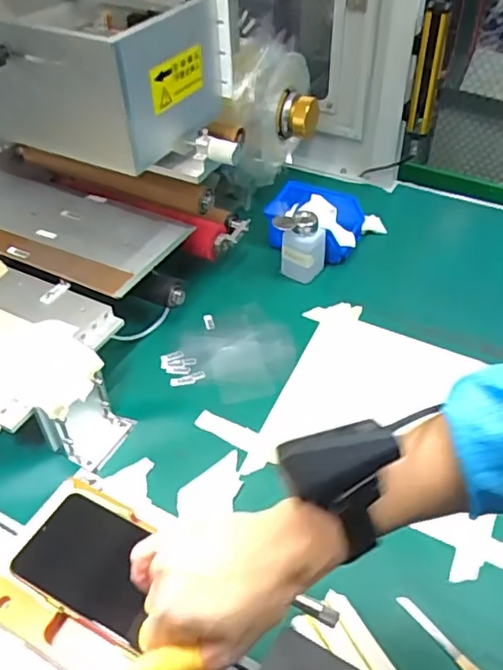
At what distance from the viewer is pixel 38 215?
750 millimetres

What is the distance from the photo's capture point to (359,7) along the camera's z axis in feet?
2.744

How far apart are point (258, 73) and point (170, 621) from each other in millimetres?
743

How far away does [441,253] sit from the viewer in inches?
35.94

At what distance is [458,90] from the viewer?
1184 millimetres

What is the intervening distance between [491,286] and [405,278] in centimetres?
13.1

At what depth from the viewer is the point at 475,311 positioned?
0.851m

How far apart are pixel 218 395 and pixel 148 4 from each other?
1.469 feet

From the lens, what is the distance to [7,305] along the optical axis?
0.664m

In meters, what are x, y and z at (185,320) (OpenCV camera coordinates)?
(-0.090, -0.021, 0.796)

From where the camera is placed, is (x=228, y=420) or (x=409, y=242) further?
(x=409, y=242)

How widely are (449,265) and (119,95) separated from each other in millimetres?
565

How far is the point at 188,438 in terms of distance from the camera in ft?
2.215

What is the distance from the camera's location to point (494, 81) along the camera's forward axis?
1.098 metres

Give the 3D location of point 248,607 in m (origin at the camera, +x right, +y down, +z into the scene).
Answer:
(-0.002, 0.149, 0.321)

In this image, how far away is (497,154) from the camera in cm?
119.2

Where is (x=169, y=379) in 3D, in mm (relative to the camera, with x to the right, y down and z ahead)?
(-104, 57, 738)

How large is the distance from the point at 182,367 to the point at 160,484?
0.560 feet

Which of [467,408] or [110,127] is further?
[110,127]

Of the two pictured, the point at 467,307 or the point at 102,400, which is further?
the point at 467,307

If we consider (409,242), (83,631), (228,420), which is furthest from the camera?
(409,242)

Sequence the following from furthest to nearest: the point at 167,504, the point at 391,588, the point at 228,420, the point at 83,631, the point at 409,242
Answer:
the point at 409,242
the point at 228,420
the point at 167,504
the point at 391,588
the point at 83,631

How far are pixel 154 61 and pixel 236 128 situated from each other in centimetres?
19.8
